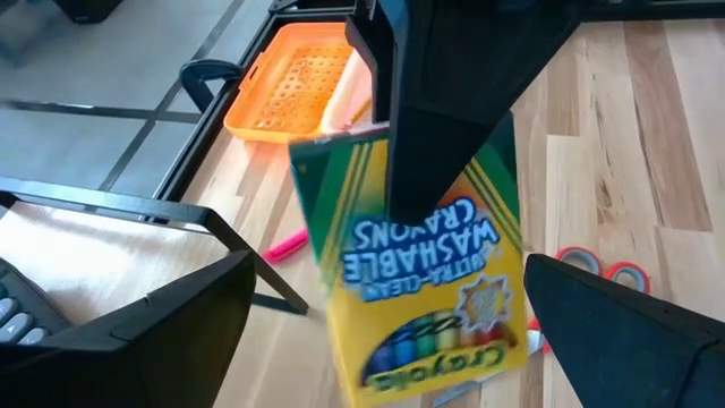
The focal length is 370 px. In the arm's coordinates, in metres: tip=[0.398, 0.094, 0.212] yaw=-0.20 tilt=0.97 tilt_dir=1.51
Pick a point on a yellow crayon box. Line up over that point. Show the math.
Yellow crayon box: at (419, 261)
Where the gripper would land: (404, 289)
Gap right in the picture ≈ 0.006 m
Gap up in the picture ≈ 0.007 m
Picture right, in the arm's axes = (cos(yaw), sin(yaw)) = (cos(-0.20), sin(-0.20)) = (0.980, -0.199)
Picture up, in the arm's axes = (-sin(yaw), cos(yaw)) = (0.199, 0.980)
Move = gap right × picture right + gap up × picture up = 0.006 × (0.980, -0.199) + 0.007 × (0.199, 0.980) = (0.007, 0.006) m
Goal = tip + move = (0.398, 0.094) + (0.007, 0.006) = (0.405, 0.100) m
Length of the move = √(0.007² + 0.006²) = 0.009 m
Lined up before moving (within 0.02 m)? 0.009 < 0.02, so yes
